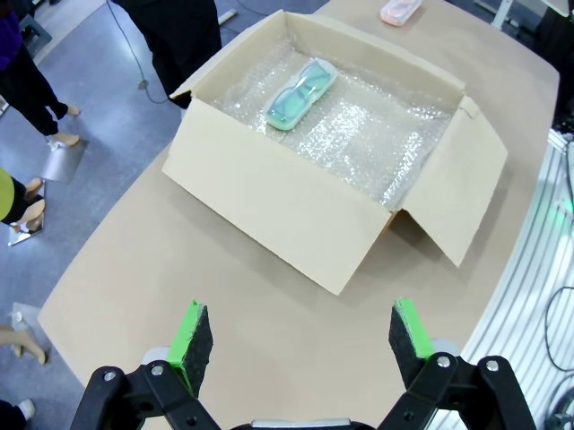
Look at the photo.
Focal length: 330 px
Given the case seen at 302,94 and the surface at 484,163, return the one closer to the camera.
=> surface at 484,163
I need to know which is nearer the camera, the surface at 24,151 or the box seen at 270,202.
=> box seen at 270,202
What is the distance between the box seen at 270,202 and the surface at 126,43, measured point to point (mm)?
=> 2385
how far away is the surface at 296,313 from the camera in this shot
Give it in mm.
=> 442
Distance of the surface at 533,37 from camera < 4000 mm? (yes/no)
=> Yes.
Of the two, the surface at 276,406 and the surface at 41,181, which is closest to the camera?
=> surface at 276,406
